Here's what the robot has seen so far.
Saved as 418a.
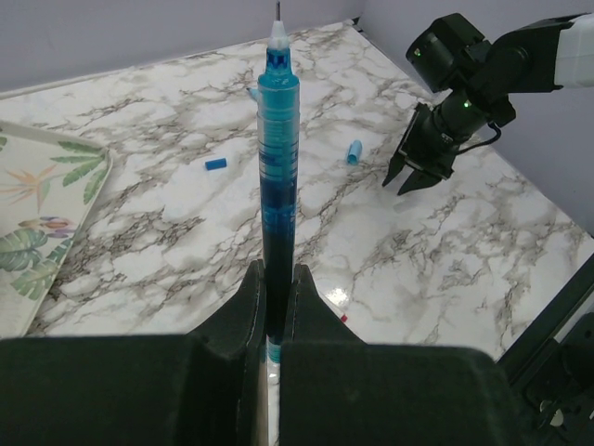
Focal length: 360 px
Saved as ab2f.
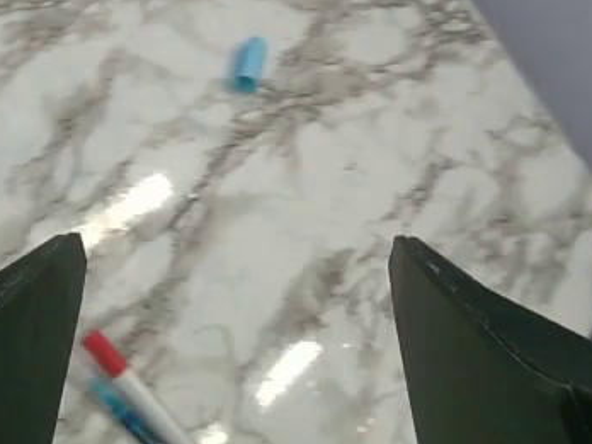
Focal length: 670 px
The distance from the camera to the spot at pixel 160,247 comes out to 43.5 cm.
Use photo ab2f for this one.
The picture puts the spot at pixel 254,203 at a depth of 48.0 cm.
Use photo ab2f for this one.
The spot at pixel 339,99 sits 54.5 cm from the camera.
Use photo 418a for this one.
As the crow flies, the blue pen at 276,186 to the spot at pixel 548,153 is 76.4 cm.
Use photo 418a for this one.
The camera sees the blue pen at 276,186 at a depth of 9.4 cm.
